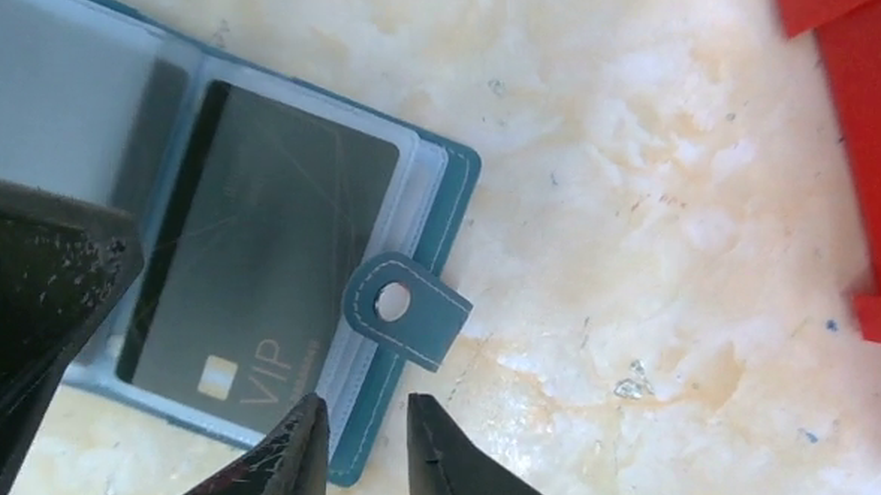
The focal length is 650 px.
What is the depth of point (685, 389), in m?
0.193
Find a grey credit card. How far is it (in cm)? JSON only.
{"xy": [281, 183], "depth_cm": 17.0}
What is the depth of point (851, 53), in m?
0.171
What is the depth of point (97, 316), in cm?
11.1
